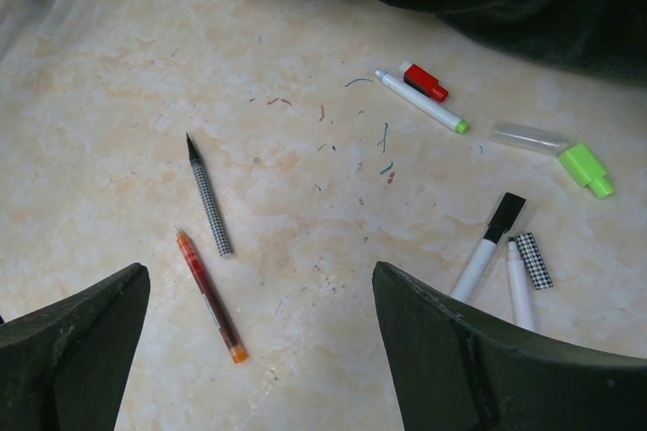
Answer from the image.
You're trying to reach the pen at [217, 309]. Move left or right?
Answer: Left.
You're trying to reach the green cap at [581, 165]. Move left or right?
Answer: Right.
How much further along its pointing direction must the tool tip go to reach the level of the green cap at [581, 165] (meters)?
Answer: 0.097 meters.
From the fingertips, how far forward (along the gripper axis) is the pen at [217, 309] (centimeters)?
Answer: 5.9 centimeters.
